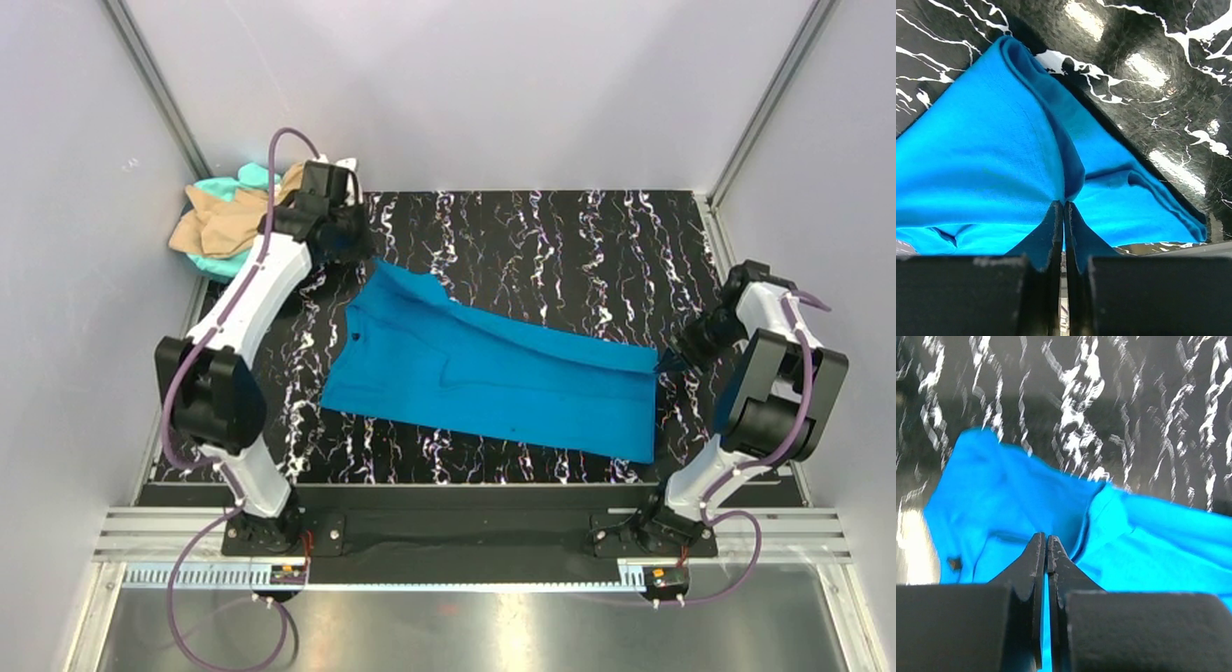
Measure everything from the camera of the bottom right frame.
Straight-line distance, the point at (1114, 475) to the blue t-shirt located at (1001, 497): 0.155 meters.
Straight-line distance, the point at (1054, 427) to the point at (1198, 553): 0.288 meters.
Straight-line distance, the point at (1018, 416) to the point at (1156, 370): 0.202 meters.
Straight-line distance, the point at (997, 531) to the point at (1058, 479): 0.099 meters.
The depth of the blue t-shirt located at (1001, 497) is 0.323 meters.
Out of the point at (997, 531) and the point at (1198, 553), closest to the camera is the point at (997, 531).
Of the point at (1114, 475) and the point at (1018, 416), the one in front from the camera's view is the point at (1018, 416).
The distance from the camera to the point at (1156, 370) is 0.375 meters.
